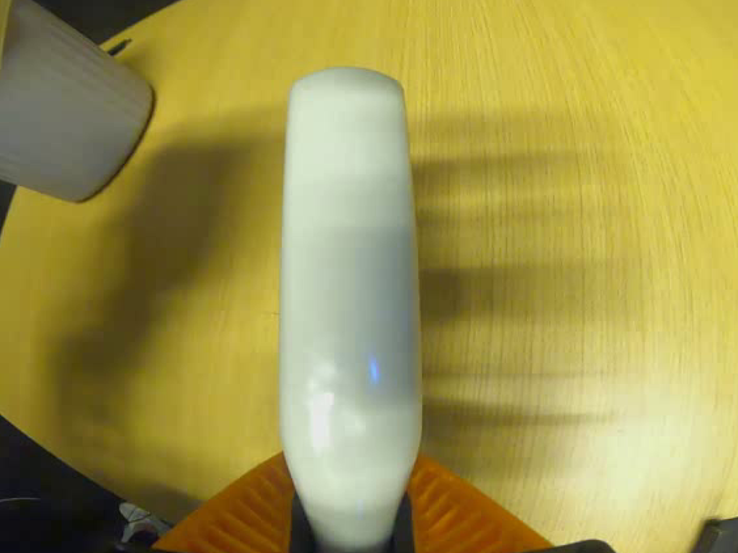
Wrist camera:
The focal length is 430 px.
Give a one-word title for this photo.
Gripping
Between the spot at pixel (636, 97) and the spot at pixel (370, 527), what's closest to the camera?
the spot at pixel (370, 527)
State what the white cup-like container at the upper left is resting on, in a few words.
On the wooden table
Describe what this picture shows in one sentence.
A long, smooth white object with rounded sides is held by an orange gripper above a yellowish wooden table, with a white cup-like container at the upper left.
